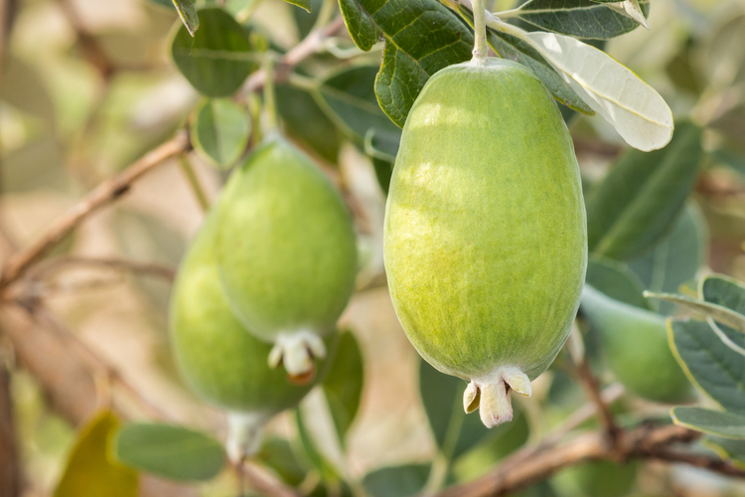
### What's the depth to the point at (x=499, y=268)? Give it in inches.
Around 6.8 inches.

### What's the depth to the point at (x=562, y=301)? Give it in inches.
7.0 inches, roughly.

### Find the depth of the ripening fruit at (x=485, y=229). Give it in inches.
I'd say 6.8 inches.

